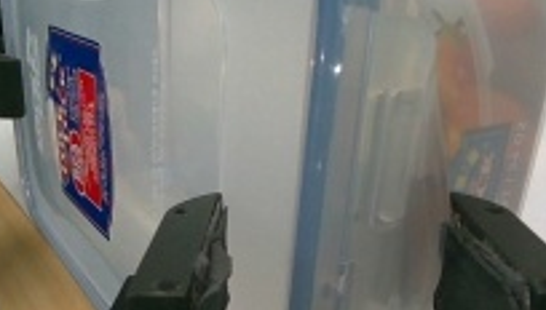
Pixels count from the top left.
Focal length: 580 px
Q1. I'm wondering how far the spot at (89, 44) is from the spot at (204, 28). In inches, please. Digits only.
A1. 3

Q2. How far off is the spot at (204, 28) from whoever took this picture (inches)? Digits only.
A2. 5

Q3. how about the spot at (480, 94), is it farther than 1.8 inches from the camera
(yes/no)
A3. yes

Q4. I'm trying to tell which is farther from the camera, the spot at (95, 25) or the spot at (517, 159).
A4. spot at (95, 25)

